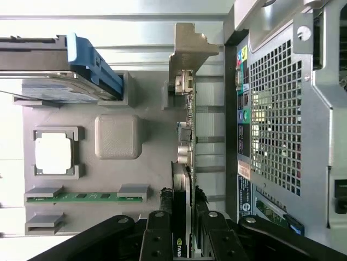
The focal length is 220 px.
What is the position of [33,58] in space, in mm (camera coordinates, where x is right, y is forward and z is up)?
(-82, 125, 42)

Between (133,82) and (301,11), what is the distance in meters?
0.187

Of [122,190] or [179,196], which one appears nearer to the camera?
[179,196]

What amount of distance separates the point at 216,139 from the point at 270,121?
0.103 m

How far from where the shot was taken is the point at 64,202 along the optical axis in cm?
24.8

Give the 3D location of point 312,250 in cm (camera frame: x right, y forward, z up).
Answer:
(5.1, 7.7, -4.4)

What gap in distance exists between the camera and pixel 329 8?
0.432ft

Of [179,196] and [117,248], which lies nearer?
[117,248]

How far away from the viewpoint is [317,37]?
13.3cm

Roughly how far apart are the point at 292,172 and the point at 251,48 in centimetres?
13.7

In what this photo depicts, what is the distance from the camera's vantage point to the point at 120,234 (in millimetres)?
91

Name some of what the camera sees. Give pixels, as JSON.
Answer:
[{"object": "gpu", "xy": [184, 143]}]

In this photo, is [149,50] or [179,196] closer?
[179,196]

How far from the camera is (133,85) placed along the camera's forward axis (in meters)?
0.267

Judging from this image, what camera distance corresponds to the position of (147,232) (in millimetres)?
88

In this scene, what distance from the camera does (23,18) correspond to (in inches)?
10.89

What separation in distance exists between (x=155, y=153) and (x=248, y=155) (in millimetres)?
115

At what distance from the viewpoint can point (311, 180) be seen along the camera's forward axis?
135 millimetres
